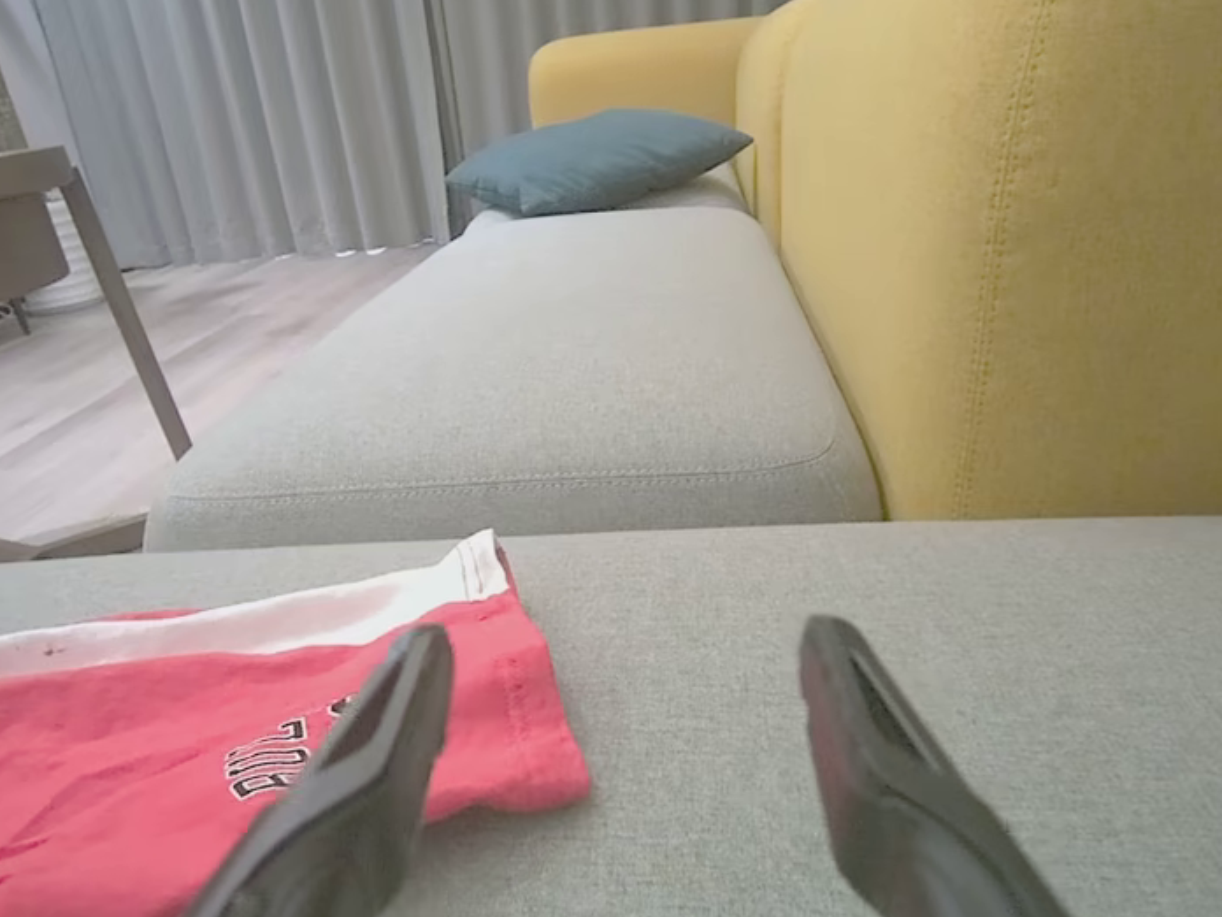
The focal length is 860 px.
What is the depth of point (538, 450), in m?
0.621
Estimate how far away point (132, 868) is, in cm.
21.1
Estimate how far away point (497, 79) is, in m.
3.387
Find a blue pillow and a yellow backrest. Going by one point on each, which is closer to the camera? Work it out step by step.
Blue pillow: pixel (585, 164), depth ≈ 158.0 cm
Yellow backrest: pixel (1163, 134), depth ≈ 41.7 cm
Comparison: 41.7 < 158.0
Closer to the camera: yellow backrest
